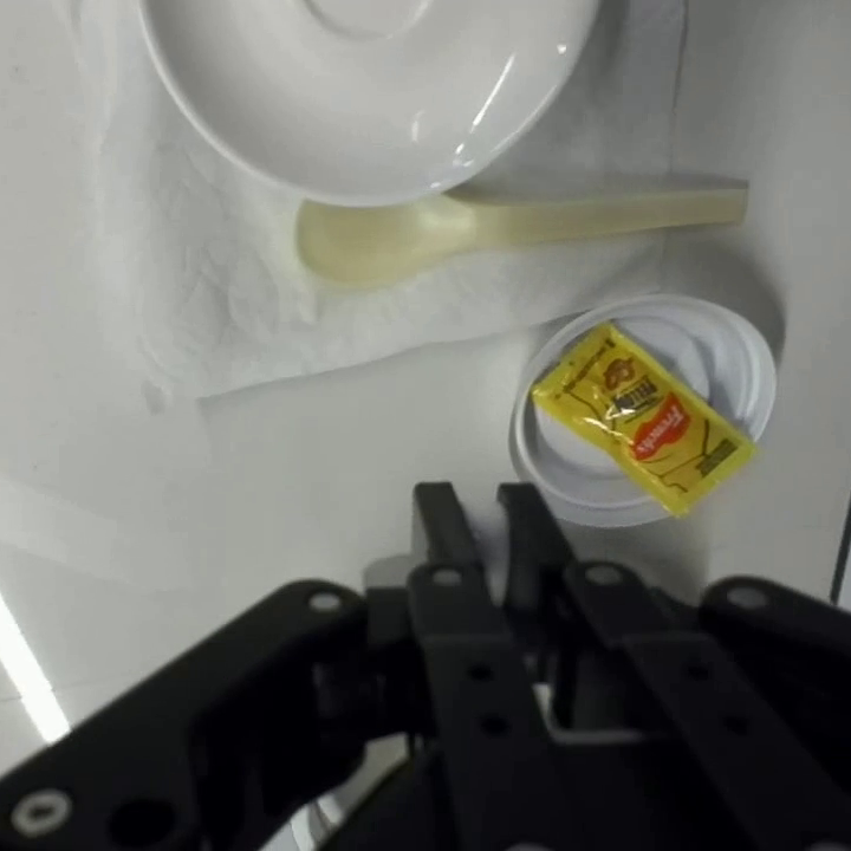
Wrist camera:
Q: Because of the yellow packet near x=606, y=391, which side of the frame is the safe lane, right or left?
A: left
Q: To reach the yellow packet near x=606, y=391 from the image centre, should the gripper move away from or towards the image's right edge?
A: towards
